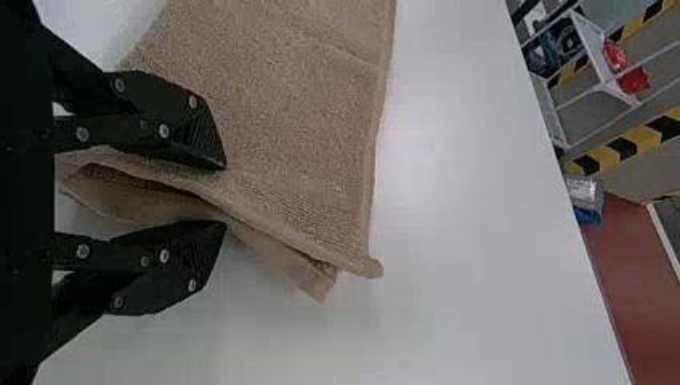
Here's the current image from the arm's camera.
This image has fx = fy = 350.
Query: closer to camera: the spot at pixel 525,246 or the spot at pixel 133,186?
1. the spot at pixel 525,246
2. the spot at pixel 133,186
Result: 2
Query: Give the depth of the spot at pixel 464,307 relative to the camera.
1. 5.7 in
2. 10.2 in
Result: 2
Query: Who's closer to the camera, the spot at pixel 140,320 or the spot at pixel 300,61?
1. the spot at pixel 140,320
2. the spot at pixel 300,61
Result: 1
Query: Of the spot at pixel 416,287 and the spot at pixel 218,267, which one is farther from the camera?
1. the spot at pixel 416,287
2. the spot at pixel 218,267
Result: 1
Query: If you measured straight from the spot at pixel 300,61 to the spot at pixel 464,307 with a ruler, what would you get?
1. 16.3 in
2. 53.3 in
3. 29.5 in
4. 9.0 in
Result: 4
Query: How far off is the spot at pixel 218,267 from the spot at pixel 525,246?
1. 21.5 in
2. 10.6 in
3. 43.7 in
Result: 2
